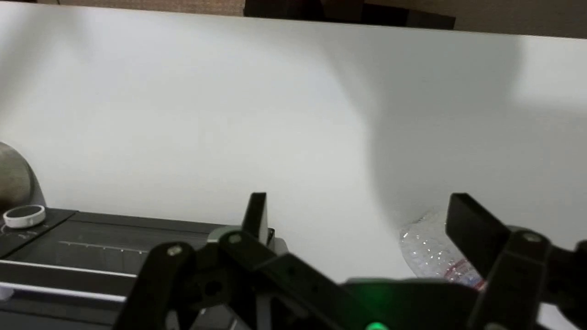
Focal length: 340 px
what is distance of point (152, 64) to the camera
Somewhere near 43.0 cm.

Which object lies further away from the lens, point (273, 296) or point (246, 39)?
Point (246, 39), I'd say.

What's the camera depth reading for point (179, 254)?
10.5 cm, roughly.

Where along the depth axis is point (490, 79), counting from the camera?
Around 38.1 cm.

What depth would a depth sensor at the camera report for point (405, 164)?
Roughly 41.7 cm.

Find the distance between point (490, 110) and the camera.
I'd estimate 38.8 cm.

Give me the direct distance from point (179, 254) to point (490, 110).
Estimated: 39.6 cm.

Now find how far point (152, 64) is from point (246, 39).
Looks like 12.7 cm.

